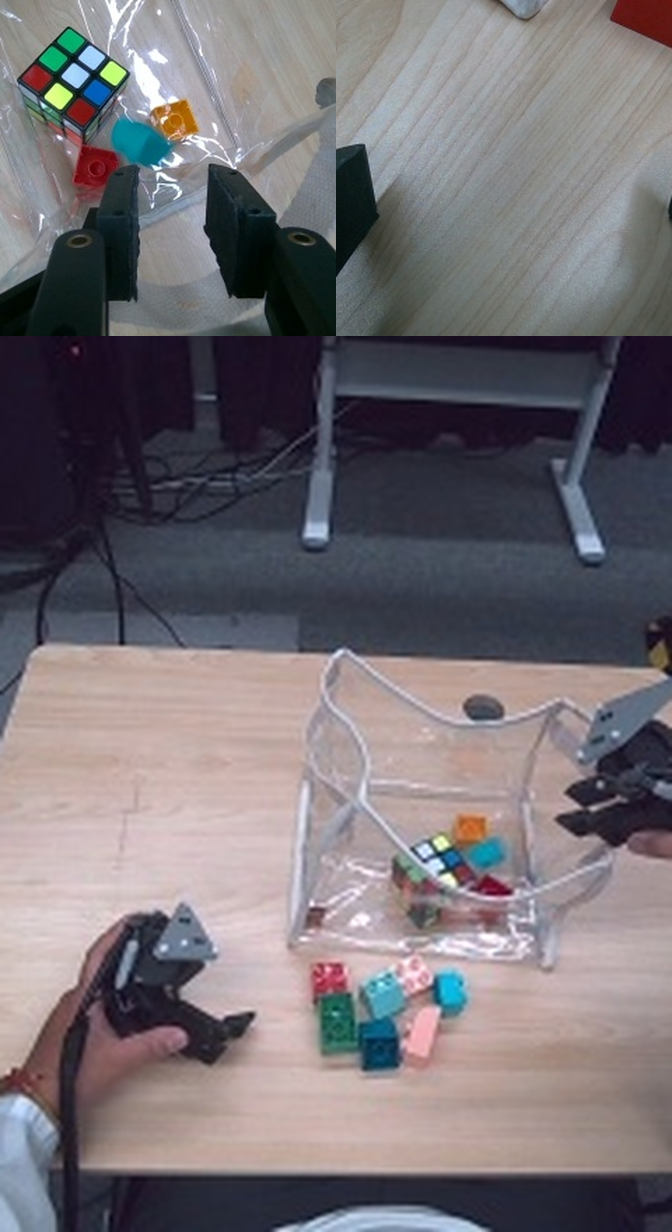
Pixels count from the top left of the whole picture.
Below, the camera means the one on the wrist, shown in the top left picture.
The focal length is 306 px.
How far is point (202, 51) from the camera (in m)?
0.303
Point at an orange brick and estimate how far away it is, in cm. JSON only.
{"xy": [174, 119], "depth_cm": 26.4}
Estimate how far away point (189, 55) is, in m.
0.299
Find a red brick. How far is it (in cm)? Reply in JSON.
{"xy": [94, 168], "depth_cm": 24.0}
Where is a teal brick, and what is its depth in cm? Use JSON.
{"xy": [140, 143], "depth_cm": 24.4}
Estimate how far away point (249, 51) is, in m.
0.317
